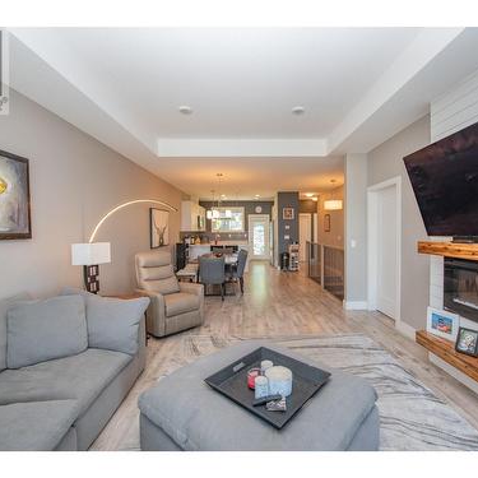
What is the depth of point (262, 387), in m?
1.302
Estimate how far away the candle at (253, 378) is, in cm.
142.3
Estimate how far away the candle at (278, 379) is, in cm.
132.1
